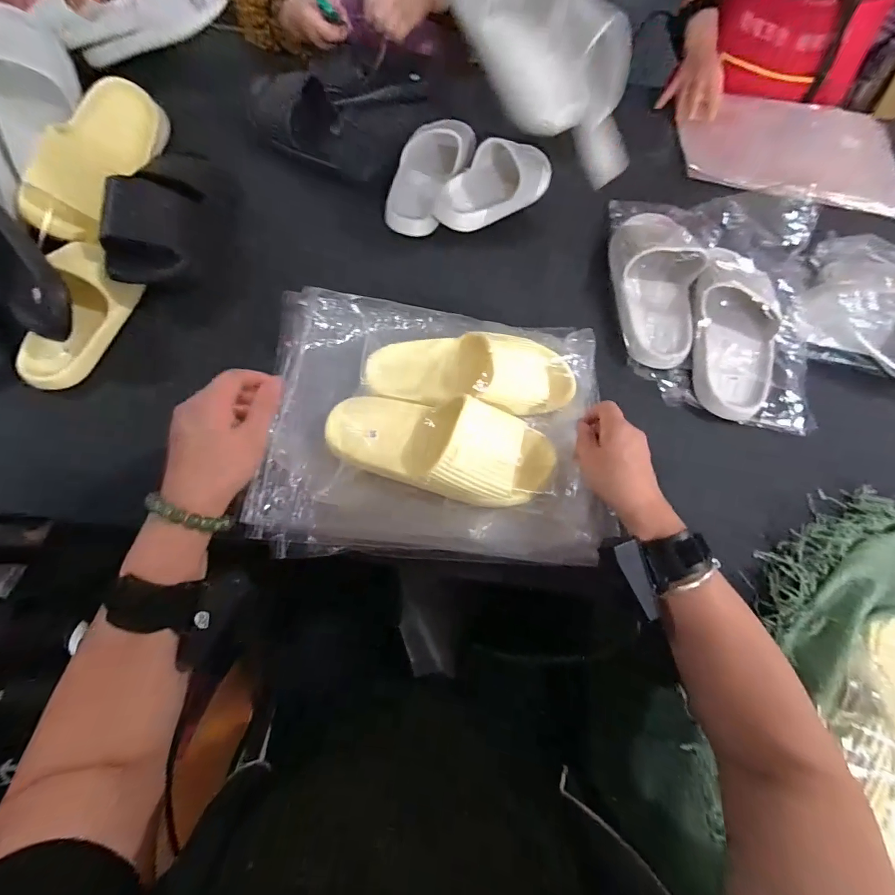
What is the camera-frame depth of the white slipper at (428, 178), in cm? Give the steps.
Edge pixels: (453, 120), (397, 233)
True size parallel to the image plane ≈ 19.9 cm
Apparent size = √((453 - 397)² + (233 - 120)²) = 126 px
Focal length ≈ 410 px
Distance = focal length · true size / apparent size = 410 · 19.9 / 126 = 64.8 cm
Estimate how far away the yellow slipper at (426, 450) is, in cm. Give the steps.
Edge pixels: (334, 407), (550, 479)
True size parallel to the image plane ≈ 25.3 cm
Apparent size = √((550 - 334)² + (479 - 407)²) = 228 px
Distance = focal length · true size / apparent size = 410 · 25.3 / 228 = 45.5 cm
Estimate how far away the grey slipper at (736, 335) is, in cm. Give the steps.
Edge pixels: (741, 256), (729, 421)
True size parallel to the image plane ≈ 21.7 cm
Apparent size = √((741 - 729)² + (421 - 256)²) = 165 px
Distance = focal length · true size / apparent size = 410 · 21.7 / 165 = 53.9 cm
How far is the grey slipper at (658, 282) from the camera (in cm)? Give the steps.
Edge pixels: (665, 214), (638, 364)
True size parallel to the image plane ≈ 21.4 cm
Apparent size = √((665 - 638)² + (364 - 214)²) = 152 px
Distance = focal length · true size / apparent size = 410 · 21.4 / 152 = 57.7 cm
